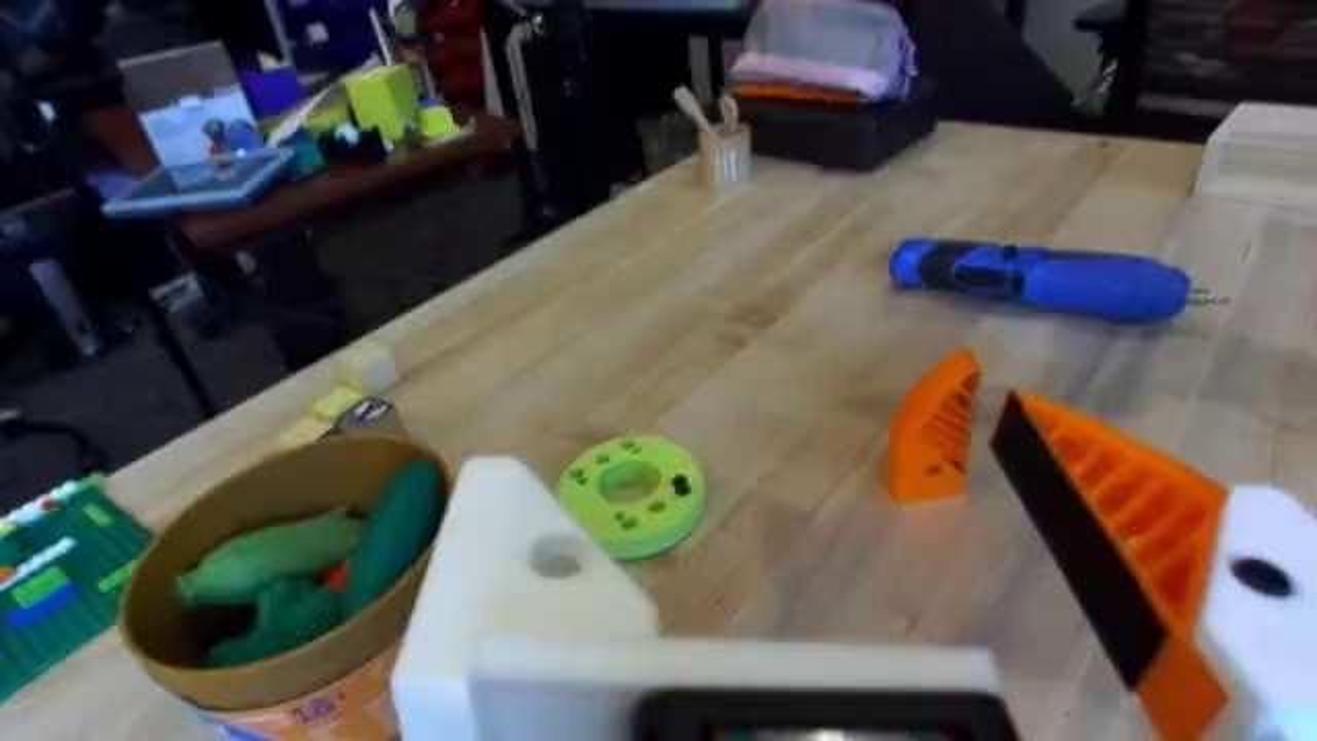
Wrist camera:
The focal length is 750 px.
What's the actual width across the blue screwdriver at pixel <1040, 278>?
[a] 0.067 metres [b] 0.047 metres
b

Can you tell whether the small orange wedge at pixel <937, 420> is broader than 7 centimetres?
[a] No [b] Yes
a

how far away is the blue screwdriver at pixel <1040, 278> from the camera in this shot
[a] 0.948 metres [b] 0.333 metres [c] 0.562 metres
c

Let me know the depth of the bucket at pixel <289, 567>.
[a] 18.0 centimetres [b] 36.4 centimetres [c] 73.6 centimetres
b

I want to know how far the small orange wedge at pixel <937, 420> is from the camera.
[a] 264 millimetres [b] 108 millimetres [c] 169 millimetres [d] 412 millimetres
d

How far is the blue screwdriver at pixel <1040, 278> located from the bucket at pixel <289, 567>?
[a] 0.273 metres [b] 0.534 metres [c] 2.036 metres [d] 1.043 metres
b

